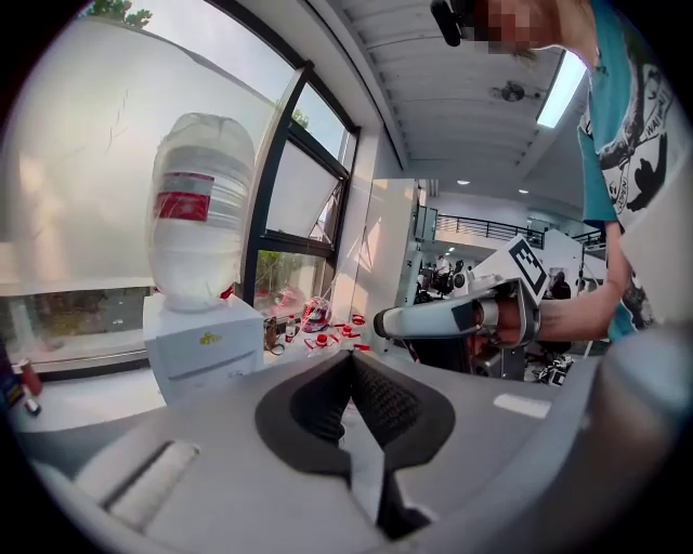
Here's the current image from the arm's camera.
How far is it from the point at (366, 395) over to the dispenser at (203, 346)? Report lengths in centimetres. Don't use digits. thirty-nine centimetres
Range to the point at (342, 187)? Report lengths in centimetres. Don't use digits. one hundred fifty-seven centimetres
